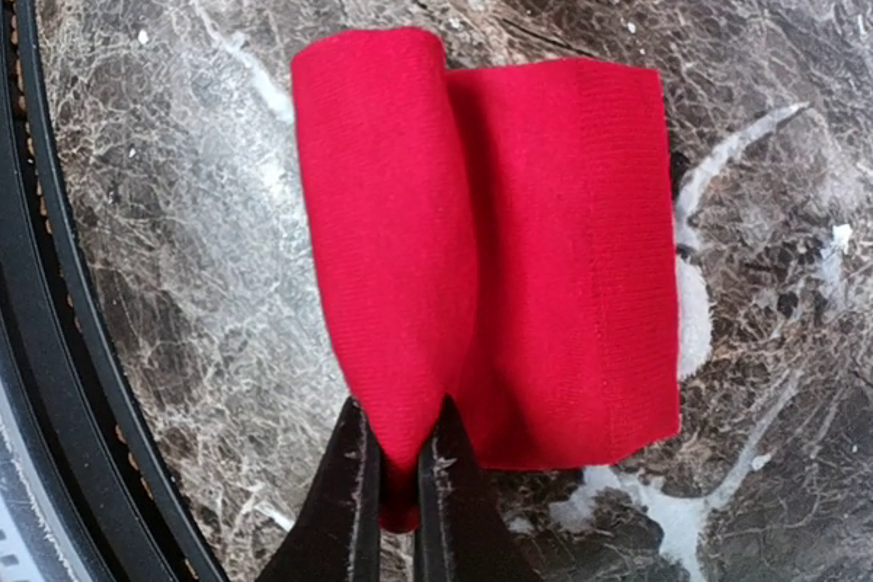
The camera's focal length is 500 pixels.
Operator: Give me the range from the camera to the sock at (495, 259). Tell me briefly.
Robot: Seen from the camera, the sock at (495, 259) lies at a depth of 92 mm.
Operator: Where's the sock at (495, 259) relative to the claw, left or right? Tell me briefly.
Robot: To bring the tool in line with the sock at (495, 259), nudge it right.
